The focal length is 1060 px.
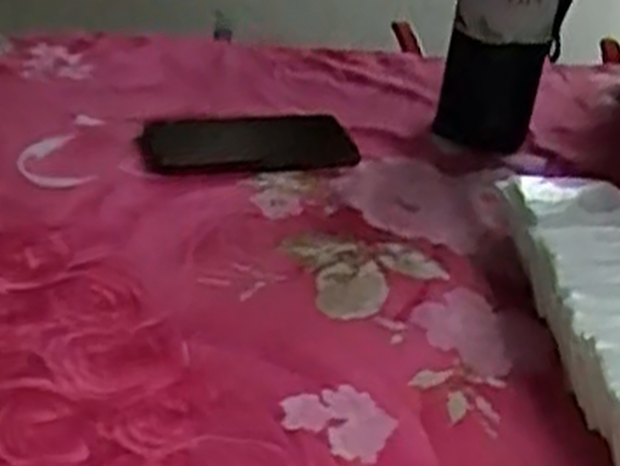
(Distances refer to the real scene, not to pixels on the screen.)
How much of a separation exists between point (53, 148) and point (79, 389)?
261 mm

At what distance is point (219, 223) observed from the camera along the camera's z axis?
72.3 cm

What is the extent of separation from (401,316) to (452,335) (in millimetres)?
34

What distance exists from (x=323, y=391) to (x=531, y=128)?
371 mm

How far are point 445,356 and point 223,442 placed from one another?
0.15m

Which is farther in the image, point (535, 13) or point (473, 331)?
point (535, 13)

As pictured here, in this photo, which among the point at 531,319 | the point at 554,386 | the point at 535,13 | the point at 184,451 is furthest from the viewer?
the point at 535,13

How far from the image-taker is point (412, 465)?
0.57m

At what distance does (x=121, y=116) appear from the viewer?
851 mm

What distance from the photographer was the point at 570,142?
89.8 centimetres

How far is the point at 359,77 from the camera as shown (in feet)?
3.11

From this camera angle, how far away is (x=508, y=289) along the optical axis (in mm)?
709

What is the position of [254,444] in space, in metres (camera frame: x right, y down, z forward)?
(-0.029, 0.112, 0.561)

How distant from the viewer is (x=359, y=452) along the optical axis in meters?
0.57

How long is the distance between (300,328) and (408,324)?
2.65 inches

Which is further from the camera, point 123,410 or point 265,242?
point 265,242

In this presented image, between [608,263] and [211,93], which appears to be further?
[211,93]

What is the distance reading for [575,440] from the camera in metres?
0.59

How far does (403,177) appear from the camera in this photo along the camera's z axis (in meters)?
0.81

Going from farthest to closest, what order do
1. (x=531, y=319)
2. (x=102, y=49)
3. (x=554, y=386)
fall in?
(x=102, y=49), (x=531, y=319), (x=554, y=386)

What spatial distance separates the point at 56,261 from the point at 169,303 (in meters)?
0.08

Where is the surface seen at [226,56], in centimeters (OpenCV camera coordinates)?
(-7.0, -14.7, 89.1)

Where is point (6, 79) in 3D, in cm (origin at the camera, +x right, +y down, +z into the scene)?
(-24.8, -12.5, 86.6)
